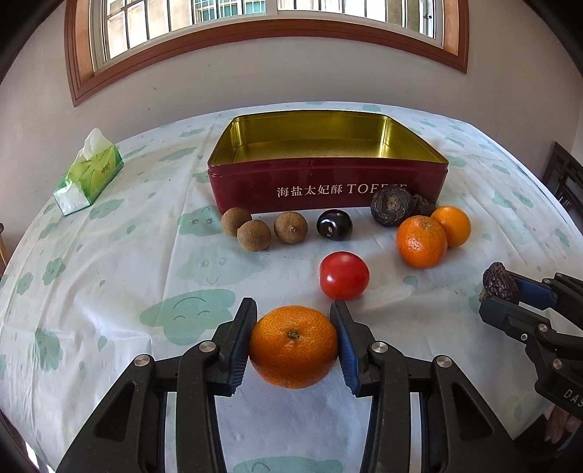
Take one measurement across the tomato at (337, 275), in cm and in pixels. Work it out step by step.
Real size ≈ 3.1 cm
Opposite edges: (319, 275), (369, 275)
Size in the image = 369 - 319 = 50 px
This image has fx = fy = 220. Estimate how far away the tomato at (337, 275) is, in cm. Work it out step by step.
Distance = focal length × real size / size in the image = 220 × 3.1 / 50 = 13.6 cm
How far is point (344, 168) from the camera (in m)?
0.176
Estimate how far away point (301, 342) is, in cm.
8.8
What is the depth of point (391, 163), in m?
0.174
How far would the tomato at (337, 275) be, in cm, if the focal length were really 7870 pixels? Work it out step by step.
Distance = focal length × real size / size in the image = 7870 × 3.1 / 50 = 487.9 cm
